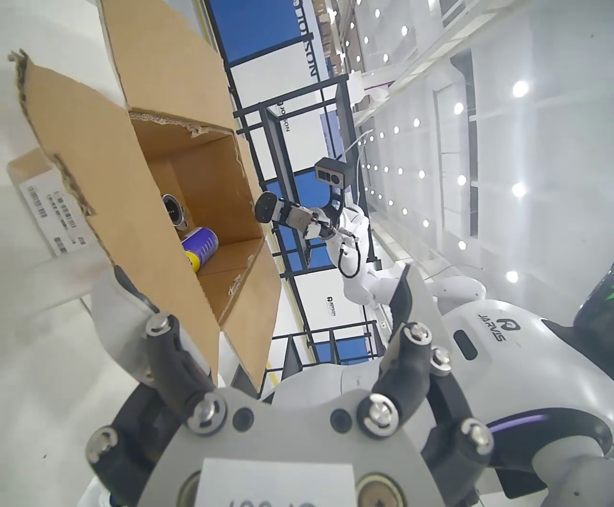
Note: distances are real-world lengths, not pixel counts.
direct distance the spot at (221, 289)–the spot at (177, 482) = 32.7 cm
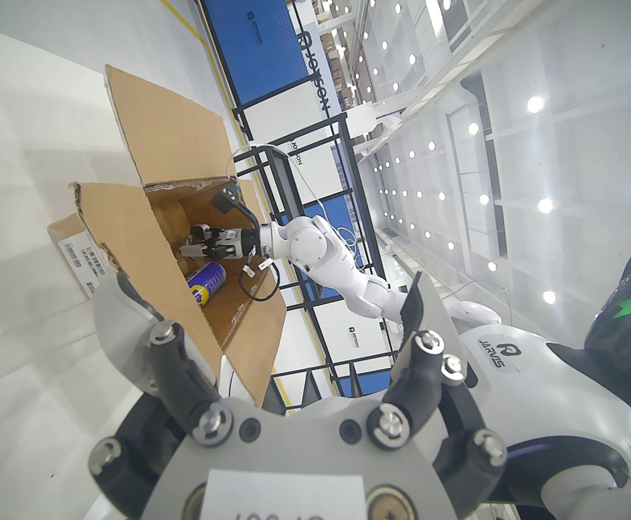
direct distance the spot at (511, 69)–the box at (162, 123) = 535.0 cm
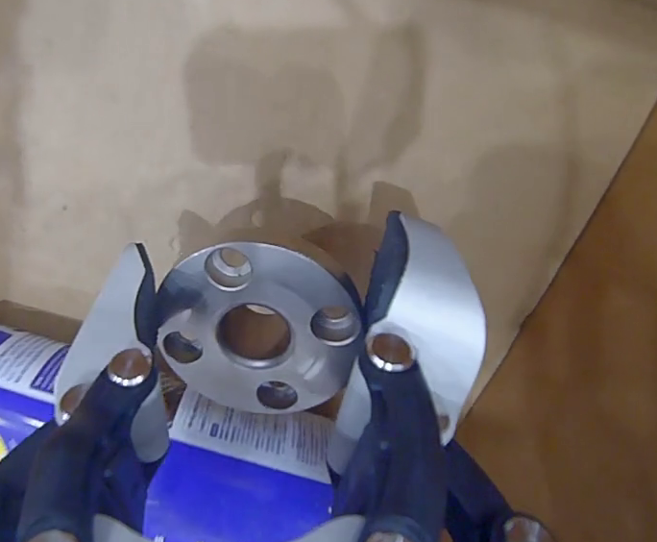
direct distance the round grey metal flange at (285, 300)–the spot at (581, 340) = 8.7 cm
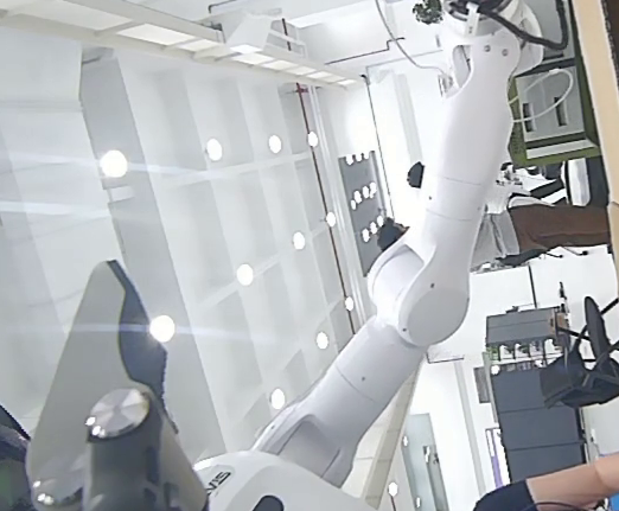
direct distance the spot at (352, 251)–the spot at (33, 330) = 401.4 cm
